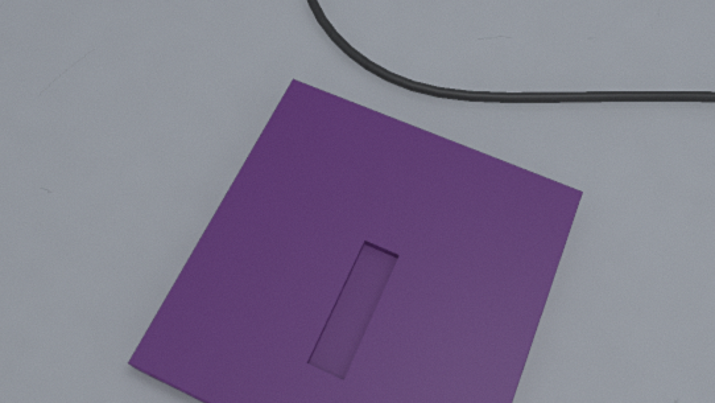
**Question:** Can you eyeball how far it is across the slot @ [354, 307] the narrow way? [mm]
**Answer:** 14 millimeters

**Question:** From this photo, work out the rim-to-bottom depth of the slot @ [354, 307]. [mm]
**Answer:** 5 millimeters

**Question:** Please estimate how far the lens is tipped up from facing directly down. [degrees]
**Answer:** 23°

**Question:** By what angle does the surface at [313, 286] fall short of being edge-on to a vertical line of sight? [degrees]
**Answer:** 90°

